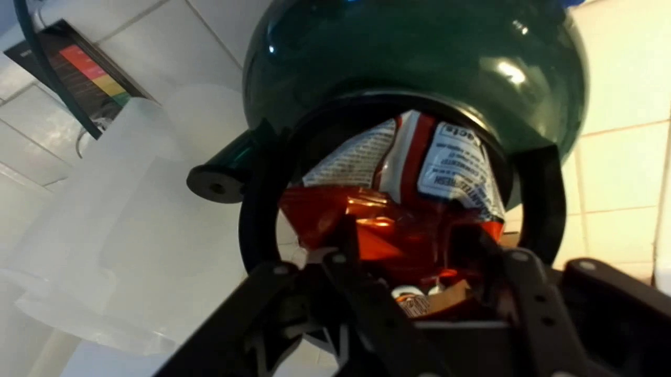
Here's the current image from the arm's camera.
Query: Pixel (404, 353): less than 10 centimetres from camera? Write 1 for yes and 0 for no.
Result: 1
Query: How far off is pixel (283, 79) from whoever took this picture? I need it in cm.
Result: 21.6 centimetres.
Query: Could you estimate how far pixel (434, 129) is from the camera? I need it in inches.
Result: It's roughly 6.9 inches from the lens.
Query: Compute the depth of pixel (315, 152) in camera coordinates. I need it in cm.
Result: The camera is 21.7 centimetres from pixel (315, 152).
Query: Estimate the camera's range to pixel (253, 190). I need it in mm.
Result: Roughly 227 millimetres.
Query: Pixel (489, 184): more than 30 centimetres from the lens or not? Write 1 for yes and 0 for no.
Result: 0
